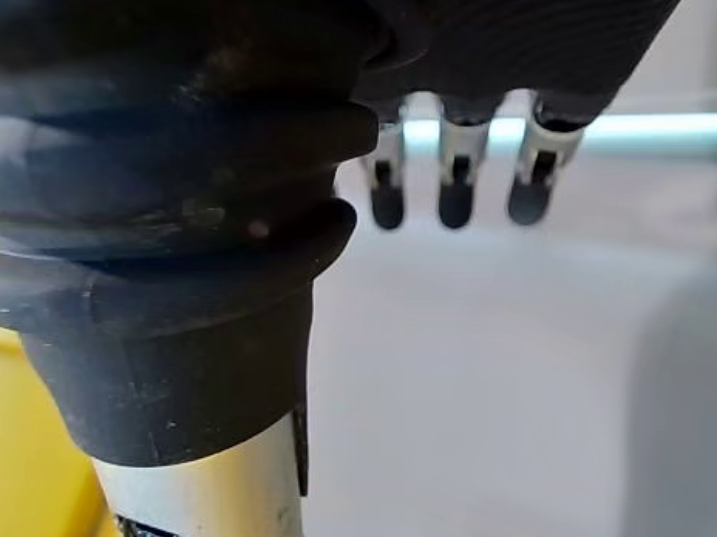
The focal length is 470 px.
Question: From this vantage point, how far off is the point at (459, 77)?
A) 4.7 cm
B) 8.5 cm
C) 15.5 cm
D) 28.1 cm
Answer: B

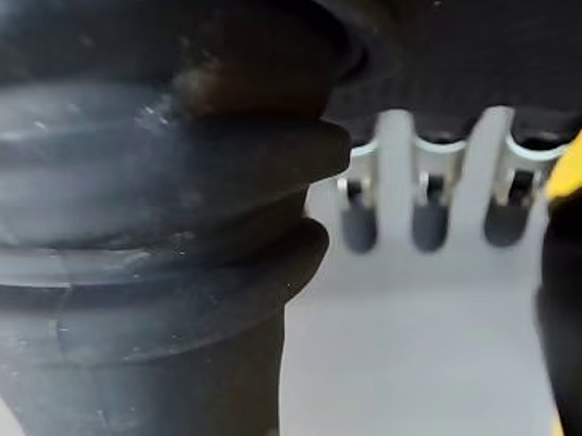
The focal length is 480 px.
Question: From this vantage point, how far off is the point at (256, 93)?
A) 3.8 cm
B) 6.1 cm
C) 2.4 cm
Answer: B

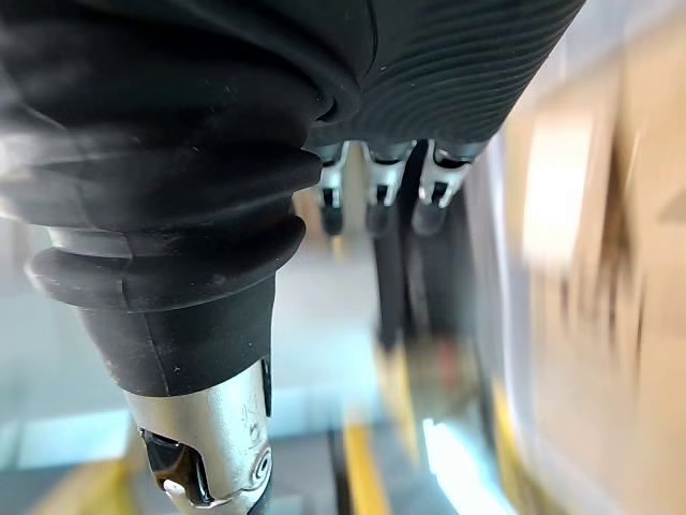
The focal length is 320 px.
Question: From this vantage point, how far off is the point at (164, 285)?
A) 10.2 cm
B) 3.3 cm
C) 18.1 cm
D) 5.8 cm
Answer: D

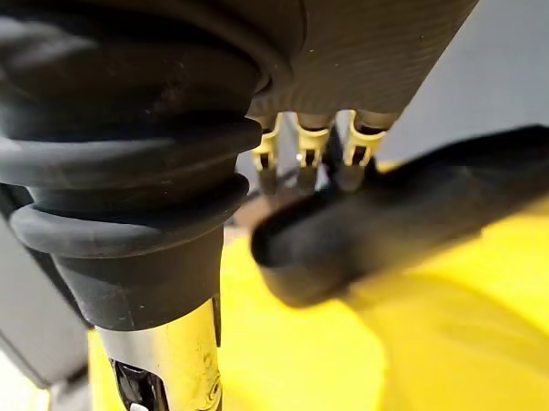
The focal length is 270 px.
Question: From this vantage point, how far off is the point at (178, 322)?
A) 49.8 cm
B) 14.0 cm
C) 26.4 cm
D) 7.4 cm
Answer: D

